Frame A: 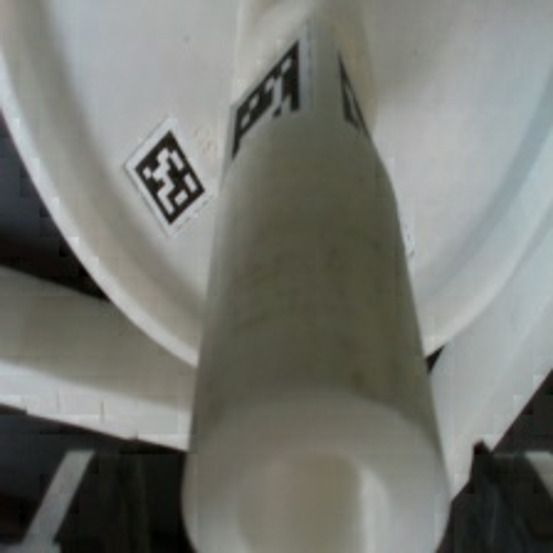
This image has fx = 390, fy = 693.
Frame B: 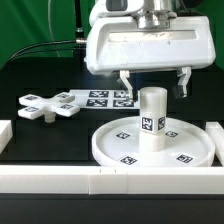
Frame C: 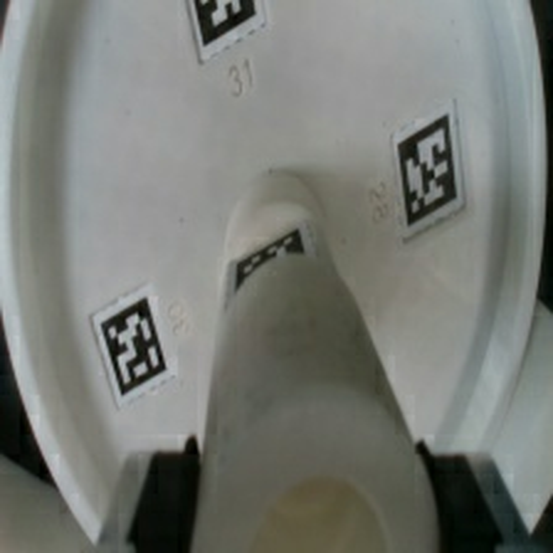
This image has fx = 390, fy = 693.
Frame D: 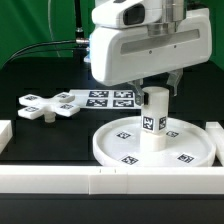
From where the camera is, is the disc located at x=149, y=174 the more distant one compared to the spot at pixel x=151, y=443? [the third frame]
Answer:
No.
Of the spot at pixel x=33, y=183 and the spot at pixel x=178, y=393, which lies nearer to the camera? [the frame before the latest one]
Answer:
Of the spot at pixel x=33, y=183 and the spot at pixel x=178, y=393, the one in front from the camera's view is the spot at pixel x=33, y=183.
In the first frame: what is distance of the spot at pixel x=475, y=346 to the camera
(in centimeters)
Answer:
In camera coordinates, the spot at pixel x=475, y=346 has a depth of 18.3 centimeters.
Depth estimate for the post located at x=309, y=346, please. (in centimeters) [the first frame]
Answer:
The depth at the post located at x=309, y=346 is 5.2 centimeters.
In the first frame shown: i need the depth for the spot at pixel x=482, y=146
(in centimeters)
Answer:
The spot at pixel x=482, y=146 appears at a camera distance of 14.8 centimeters.
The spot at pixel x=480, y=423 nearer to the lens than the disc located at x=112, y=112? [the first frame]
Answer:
No.
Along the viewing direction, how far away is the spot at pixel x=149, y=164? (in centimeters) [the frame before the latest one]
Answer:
The z-distance from the camera to the spot at pixel x=149, y=164 is 14.6 centimeters.
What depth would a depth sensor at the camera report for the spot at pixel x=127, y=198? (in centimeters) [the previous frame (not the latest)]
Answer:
Along the camera's viewing axis, the spot at pixel x=127, y=198 is 14.8 centimeters out.
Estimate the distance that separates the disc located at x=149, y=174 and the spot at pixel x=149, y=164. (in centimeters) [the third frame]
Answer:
Measured in 3D, the distance from the disc located at x=149, y=174 to the spot at pixel x=149, y=164 is 0.2 centimeters.
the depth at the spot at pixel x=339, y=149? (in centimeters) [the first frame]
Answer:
From where the picture was taken, the spot at pixel x=339, y=149 is about 7.3 centimeters away.
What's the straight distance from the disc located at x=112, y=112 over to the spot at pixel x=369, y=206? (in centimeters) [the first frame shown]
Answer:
In the real scene, the disc located at x=112, y=112 and the spot at pixel x=369, y=206 are separated by 11.2 centimeters, point to point.
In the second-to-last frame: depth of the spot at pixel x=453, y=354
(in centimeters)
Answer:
The estimated depth of the spot at pixel x=453, y=354 from the camera is 17.0 centimeters.
